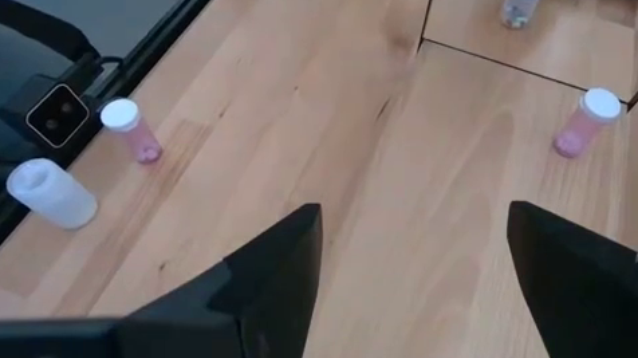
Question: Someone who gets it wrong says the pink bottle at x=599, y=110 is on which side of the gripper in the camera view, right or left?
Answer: Left

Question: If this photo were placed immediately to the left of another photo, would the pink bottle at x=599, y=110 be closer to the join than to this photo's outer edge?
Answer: Yes

